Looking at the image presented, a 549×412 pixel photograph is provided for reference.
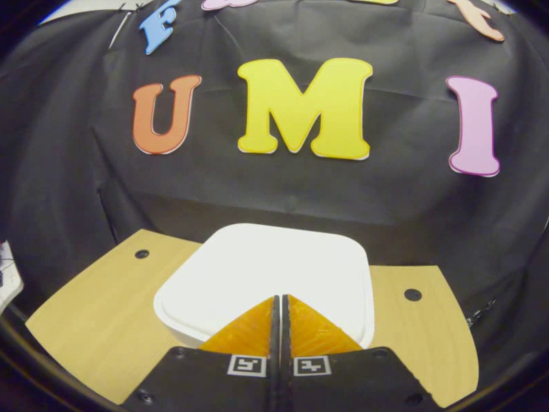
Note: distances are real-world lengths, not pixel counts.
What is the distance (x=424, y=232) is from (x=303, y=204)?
0.346m

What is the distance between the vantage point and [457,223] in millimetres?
466

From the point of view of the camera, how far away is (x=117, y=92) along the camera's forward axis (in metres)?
0.603

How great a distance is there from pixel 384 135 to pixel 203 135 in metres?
0.468

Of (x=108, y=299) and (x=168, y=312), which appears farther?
(x=108, y=299)

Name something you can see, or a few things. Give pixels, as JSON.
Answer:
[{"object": "wooden desktop", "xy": [103, 324]}, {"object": "white garbage bin", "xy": [261, 270]}]

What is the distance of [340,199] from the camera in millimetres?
542

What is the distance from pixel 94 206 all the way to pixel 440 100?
4.239 ft

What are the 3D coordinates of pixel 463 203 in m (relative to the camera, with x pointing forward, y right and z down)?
(0.439, 0.500, -0.015)

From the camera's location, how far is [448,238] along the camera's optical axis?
19.32 inches

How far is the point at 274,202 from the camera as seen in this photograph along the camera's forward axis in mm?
595

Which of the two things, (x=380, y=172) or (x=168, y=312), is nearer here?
(x=168, y=312)

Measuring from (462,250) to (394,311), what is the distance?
33.0cm

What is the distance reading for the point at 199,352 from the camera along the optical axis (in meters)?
0.069

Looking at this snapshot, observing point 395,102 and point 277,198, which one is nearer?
point 395,102

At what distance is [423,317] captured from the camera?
37.1 cm

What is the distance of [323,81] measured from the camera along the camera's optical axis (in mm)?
444

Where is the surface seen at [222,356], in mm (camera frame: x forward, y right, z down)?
(69, -21, 68)
